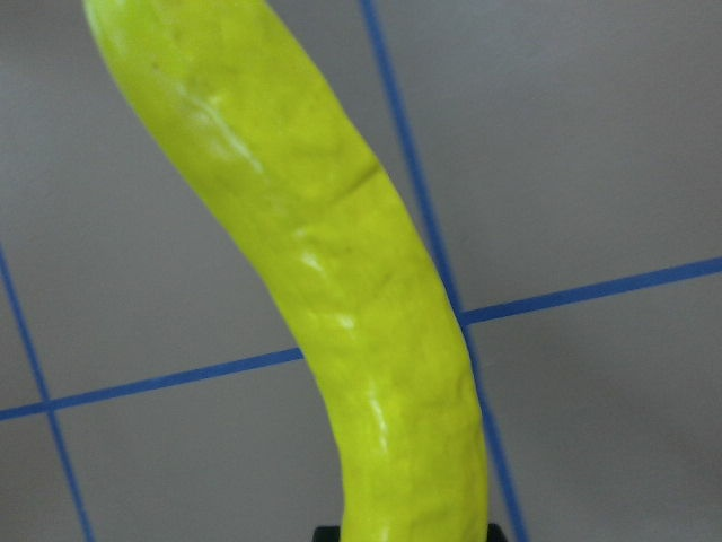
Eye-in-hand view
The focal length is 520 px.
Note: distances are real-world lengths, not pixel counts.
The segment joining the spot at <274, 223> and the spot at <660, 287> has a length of 32.9 centimeters.
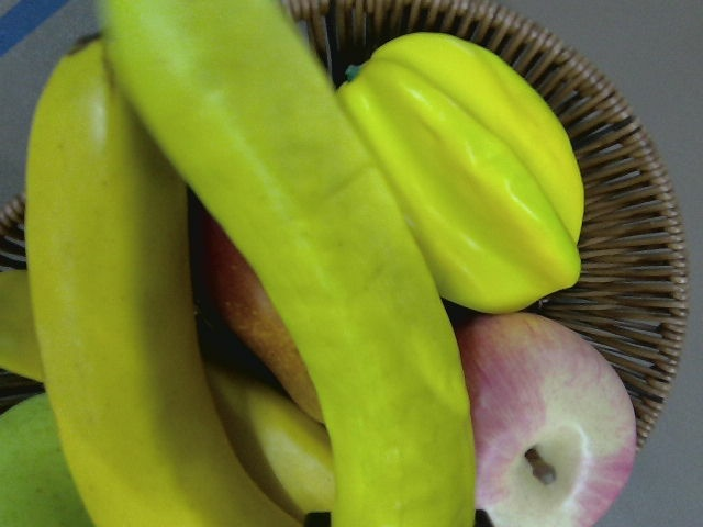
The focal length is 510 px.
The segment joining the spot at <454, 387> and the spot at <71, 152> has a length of 10.5 centimeters.
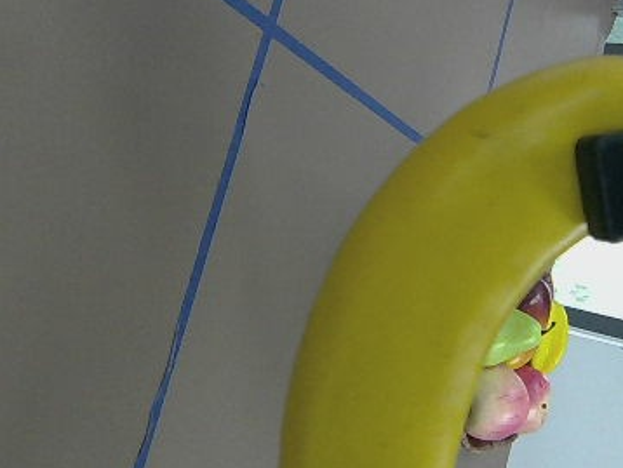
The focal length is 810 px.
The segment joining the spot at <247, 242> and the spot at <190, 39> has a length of 15.5 centimeters.
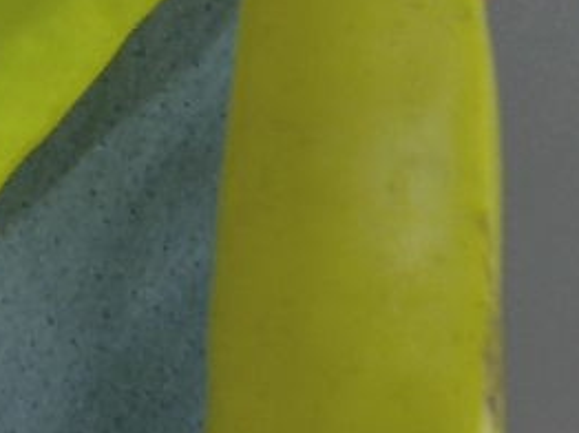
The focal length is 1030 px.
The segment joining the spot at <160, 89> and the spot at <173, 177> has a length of 2.0 centimeters.
